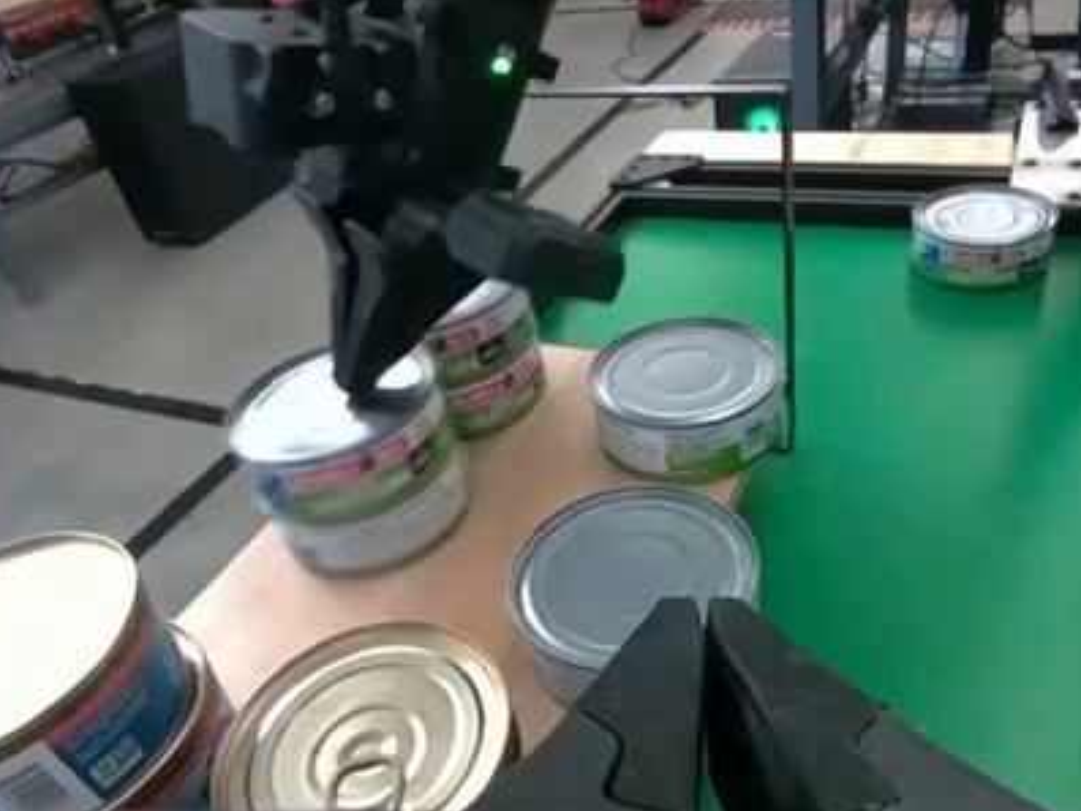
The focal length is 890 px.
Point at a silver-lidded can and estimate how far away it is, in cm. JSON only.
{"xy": [633, 581], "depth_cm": 30.8}
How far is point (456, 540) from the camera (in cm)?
37.6
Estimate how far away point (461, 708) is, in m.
0.261
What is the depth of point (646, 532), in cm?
32.1
